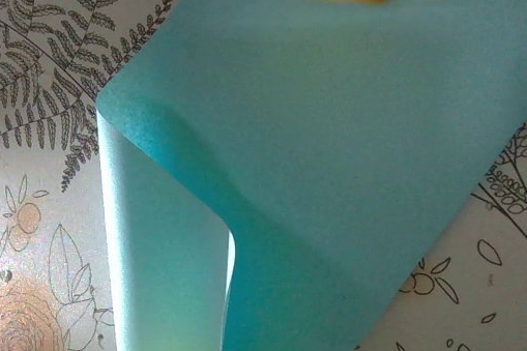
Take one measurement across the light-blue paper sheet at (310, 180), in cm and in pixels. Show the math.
Real span ≈ 10.2 cm
Opposite edges: (104, 187), (481, 175)
Span in the image = √((481 − 104)² + (187 − 175)²) = 377 px
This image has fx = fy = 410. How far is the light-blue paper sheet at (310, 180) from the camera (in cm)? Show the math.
Distance from the camera = focal length × real span ÷ span in the image = 410 × 10.2 ÷ 377 = 11.1 cm
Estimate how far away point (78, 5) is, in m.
0.140
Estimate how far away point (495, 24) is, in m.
0.090
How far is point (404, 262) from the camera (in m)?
0.096
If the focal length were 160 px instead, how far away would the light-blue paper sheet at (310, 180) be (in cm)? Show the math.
Distance from the camera = focal length × real span ÷ span in the image = 160 × 10.2 ÷ 377 = 4.3 cm
